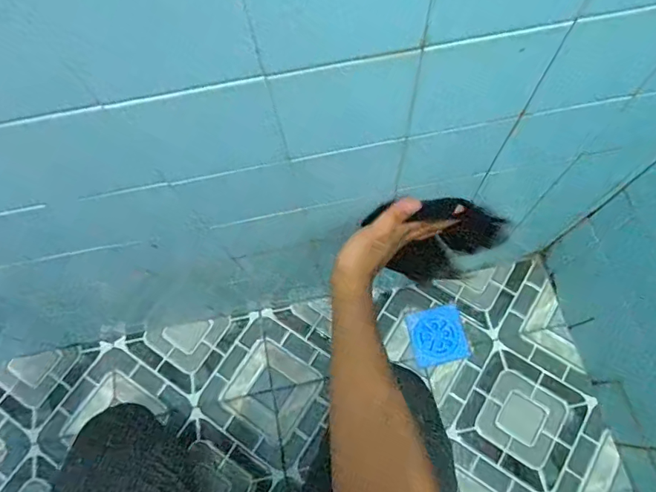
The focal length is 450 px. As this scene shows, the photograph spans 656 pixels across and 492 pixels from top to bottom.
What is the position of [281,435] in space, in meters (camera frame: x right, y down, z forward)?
(-0.086, 0.351, 0.832)

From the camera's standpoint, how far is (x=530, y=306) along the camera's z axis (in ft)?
2.863

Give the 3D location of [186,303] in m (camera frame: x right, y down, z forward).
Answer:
(-0.286, 0.116, 0.913)

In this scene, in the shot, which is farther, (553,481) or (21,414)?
(21,414)

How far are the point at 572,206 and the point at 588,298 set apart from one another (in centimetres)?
21.8

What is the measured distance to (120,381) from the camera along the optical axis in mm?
872

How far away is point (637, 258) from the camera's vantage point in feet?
2.366

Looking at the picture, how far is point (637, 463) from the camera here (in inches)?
28.80

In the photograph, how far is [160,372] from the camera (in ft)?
2.878

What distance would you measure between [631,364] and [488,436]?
0.894 ft

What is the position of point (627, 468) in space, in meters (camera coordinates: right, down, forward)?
(0.516, 0.384, 0.749)

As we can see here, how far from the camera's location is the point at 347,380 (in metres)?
0.486

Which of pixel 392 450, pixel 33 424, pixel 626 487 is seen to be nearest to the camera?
pixel 392 450

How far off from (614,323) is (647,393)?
12.0 cm

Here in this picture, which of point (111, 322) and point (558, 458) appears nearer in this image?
point (558, 458)

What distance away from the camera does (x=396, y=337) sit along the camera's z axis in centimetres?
87.9

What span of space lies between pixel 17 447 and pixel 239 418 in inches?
15.49

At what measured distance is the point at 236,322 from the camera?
2.977ft

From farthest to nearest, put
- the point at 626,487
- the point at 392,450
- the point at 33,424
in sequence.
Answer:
1. the point at 33,424
2. the point at 626,487
3. the point at 392,450

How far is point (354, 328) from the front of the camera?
0.509 meters

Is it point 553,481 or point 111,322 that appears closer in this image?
point 553,481

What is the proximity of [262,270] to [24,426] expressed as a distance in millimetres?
511

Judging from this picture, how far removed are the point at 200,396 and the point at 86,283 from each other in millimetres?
311
